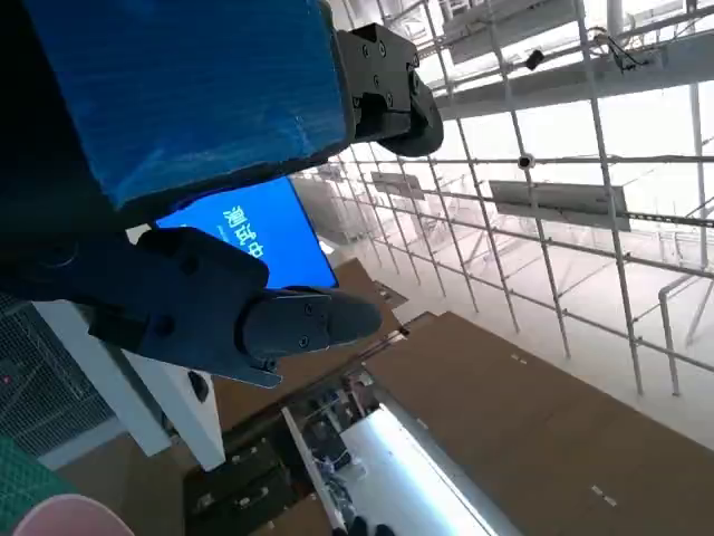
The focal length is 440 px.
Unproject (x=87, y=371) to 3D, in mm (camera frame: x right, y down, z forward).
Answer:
(-526, 197, 851)

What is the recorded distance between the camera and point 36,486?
432 millimetres

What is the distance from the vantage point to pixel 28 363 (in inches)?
44.57

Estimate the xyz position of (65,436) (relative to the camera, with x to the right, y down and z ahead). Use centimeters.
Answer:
(-75.1, 42.7, 112.0)

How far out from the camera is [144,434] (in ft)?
3.039

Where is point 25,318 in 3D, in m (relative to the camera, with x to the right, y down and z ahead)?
(-0.856, 0.124, 1.122)

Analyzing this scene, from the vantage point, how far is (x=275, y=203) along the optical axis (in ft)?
3.601

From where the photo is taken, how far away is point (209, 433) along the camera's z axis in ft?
3.216

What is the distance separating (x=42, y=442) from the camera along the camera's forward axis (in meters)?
1.112

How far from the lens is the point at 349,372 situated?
3252mm

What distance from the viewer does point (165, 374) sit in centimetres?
89.5

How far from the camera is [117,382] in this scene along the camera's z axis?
886 millimetres
